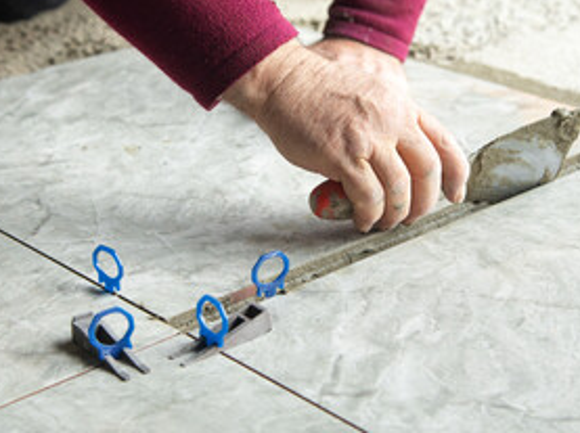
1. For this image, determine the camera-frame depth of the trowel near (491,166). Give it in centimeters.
Around 109.0 cm.
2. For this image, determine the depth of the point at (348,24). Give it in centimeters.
Around 111.7 cm.
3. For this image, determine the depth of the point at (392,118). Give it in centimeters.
Around 96.5 cm.
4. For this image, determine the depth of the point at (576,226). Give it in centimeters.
Around 106.3 cm.
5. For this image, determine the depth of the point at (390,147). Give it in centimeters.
Around 96.4 cm.
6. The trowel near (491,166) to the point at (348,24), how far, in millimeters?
Around 149 mm.
